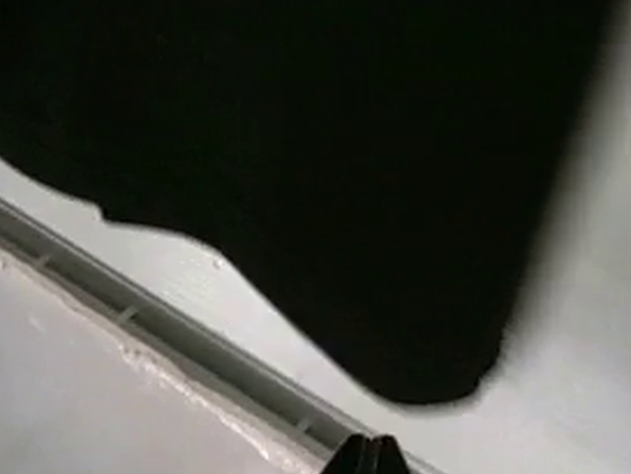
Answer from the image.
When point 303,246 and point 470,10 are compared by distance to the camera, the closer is point 470,10.
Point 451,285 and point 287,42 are 2.6 inches apart.
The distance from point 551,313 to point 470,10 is 3.0 inches.
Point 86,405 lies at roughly 17.6 inches from the camera.
